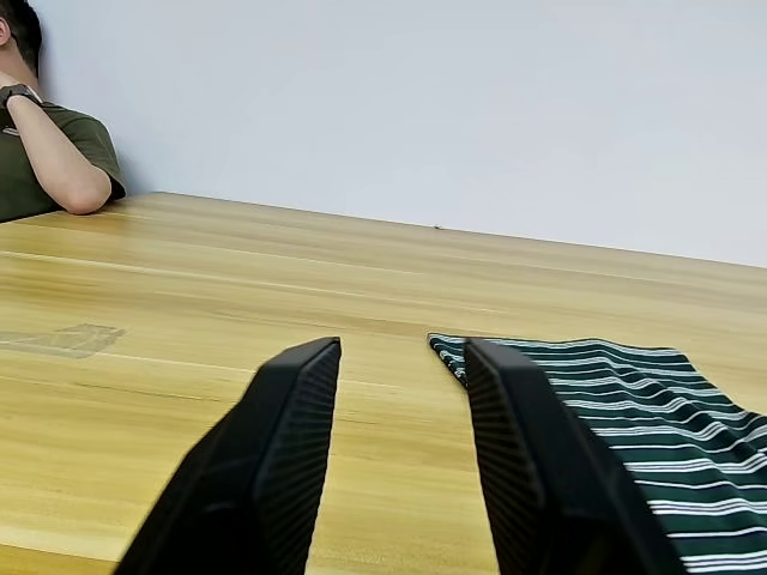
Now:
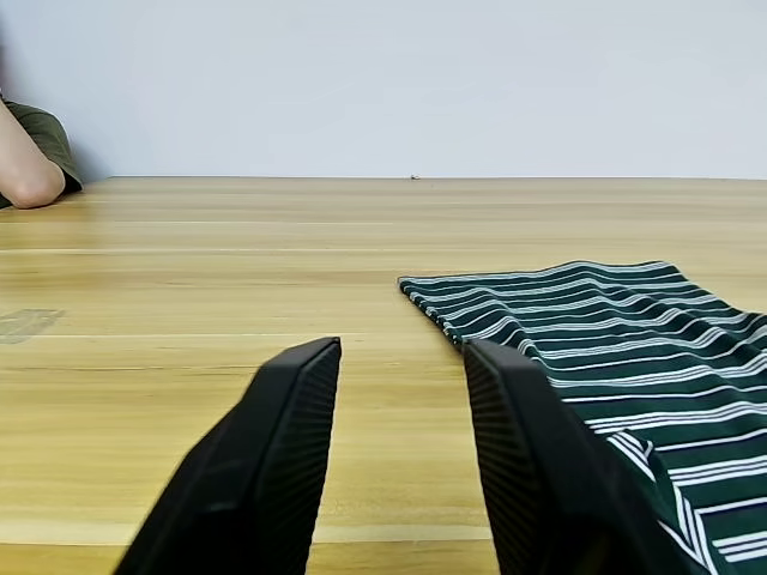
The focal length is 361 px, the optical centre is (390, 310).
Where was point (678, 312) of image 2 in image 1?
[685, 401]
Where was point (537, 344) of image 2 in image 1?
hidden
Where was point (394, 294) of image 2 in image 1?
[424, 349]
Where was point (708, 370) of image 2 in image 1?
[710, 464]
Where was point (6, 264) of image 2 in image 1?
[64, 273]
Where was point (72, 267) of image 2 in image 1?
[128, 285]
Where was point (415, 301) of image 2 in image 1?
[444, 359]
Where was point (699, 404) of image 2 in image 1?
[700, 496]
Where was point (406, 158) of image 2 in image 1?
[435, 210]
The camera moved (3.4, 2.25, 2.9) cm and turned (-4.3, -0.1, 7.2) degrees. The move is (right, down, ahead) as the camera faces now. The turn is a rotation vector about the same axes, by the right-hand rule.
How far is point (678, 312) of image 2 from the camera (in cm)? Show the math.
Same point in image 1: (685, 401)
Lens distortion: small
Corrected for the turn = (685, 401) rotated by (4.3, 0.1, -7.2) degrees = (690, 336)
Disparity in y = 336 − 312 = 24 px
Pixels from centre = 336 − 310 = 26 px
Depth = (focal length × move down − pixels from centre × move ahead) ÷ disparity = (361 × 2.25 − 26 × 2.9) ÷ 24 = (812.25 − 75.4) ÷ 24 = 736.85 ÷ 24 = 30.7 cm
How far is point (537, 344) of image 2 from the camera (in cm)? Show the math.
Same point in image 1: hidden, so can't triangulate
Depth by eye ≈ 27.0 cm
